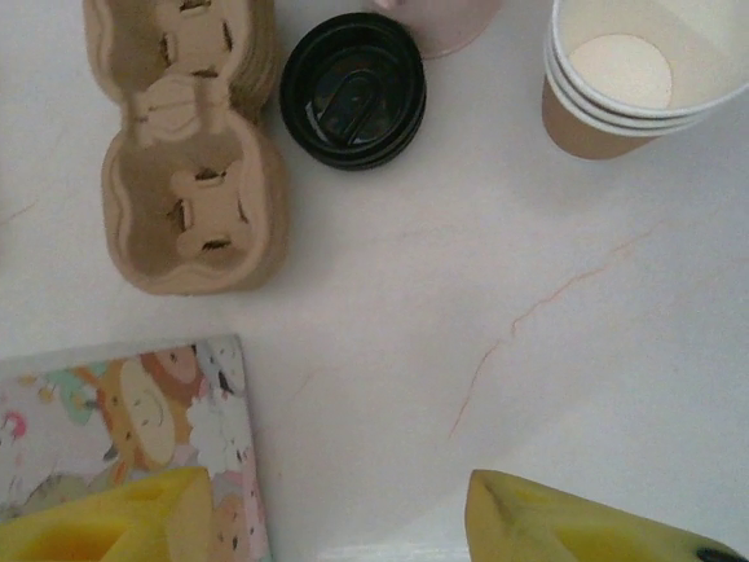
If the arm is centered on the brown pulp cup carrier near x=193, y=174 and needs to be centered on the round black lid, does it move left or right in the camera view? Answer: Right
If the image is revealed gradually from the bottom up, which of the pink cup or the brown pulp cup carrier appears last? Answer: The pink cup
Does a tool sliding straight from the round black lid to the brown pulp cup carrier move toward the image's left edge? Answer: Yes
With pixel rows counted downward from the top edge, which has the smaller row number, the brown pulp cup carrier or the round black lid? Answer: The round black lid
